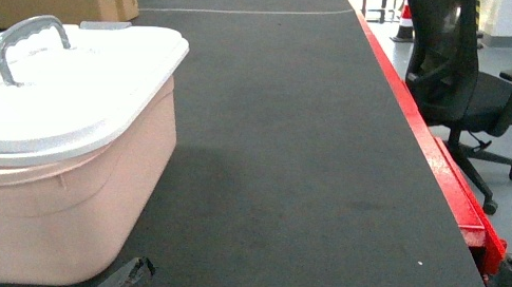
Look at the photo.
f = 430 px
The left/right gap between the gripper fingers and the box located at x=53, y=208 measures 18 centimetres to the left.
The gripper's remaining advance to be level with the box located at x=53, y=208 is 18 centimetres.
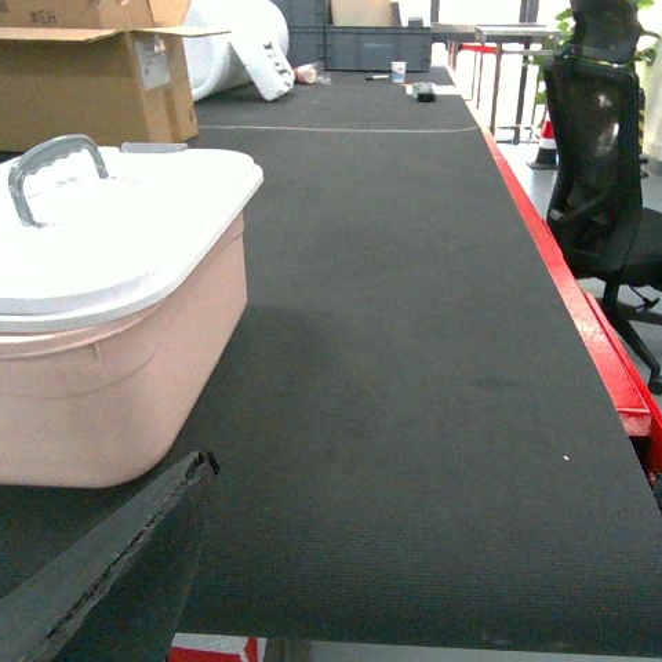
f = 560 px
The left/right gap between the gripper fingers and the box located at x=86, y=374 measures 18 centimetres to the left.
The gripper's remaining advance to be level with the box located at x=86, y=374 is 18 centimetres.
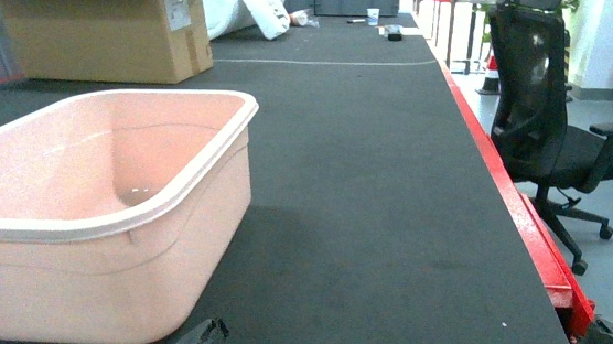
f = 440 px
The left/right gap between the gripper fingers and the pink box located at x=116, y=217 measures 17 centimetres to the left.
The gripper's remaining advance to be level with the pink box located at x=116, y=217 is 17 centimetres.
